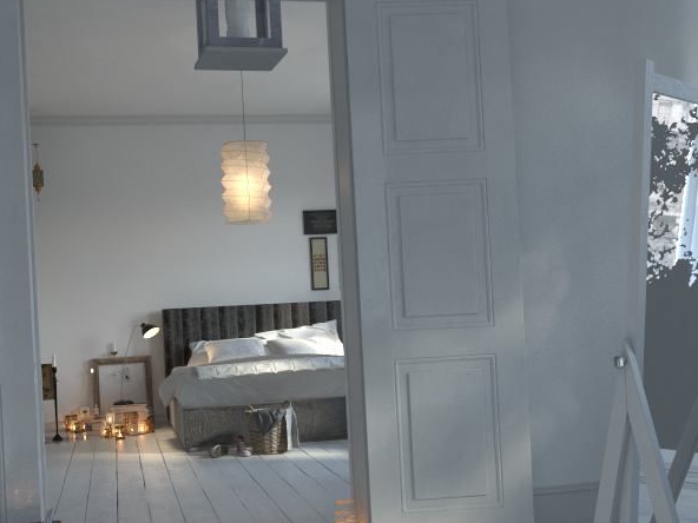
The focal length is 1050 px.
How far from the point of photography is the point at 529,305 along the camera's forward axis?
176 inches

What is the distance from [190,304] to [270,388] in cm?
235

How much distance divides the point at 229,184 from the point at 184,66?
4.34 feet

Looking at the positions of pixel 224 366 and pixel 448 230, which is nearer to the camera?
pixel 448 230

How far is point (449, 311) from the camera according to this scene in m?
4.25

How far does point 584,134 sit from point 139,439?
511cm

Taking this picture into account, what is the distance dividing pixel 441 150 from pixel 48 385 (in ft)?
18.9

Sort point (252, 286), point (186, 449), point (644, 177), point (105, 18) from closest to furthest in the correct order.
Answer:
point (644, 177), point (105, 18), point (186, 449), point (252, 286)

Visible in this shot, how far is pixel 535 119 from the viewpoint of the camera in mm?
4509

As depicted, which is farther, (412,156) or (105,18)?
(105,18)

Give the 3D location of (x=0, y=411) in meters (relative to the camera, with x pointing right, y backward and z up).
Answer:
(-1.30, -3.89, -0.56)

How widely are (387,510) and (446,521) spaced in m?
0.24

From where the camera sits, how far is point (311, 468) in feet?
21.2

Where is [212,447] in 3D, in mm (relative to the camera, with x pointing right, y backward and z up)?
(-1006, -7709, -1374)

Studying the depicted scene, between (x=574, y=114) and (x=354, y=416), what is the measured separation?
1.62 metres

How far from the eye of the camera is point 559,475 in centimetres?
445

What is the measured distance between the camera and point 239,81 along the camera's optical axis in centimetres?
838

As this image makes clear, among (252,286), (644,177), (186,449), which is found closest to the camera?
(644,177)

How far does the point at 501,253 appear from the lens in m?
4.27

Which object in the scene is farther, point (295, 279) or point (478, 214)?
point (295, 279)

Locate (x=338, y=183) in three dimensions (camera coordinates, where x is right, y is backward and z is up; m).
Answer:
(-0.04, -4.58, 0.34)

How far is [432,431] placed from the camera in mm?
4219

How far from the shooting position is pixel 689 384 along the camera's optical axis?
2475 millimetres
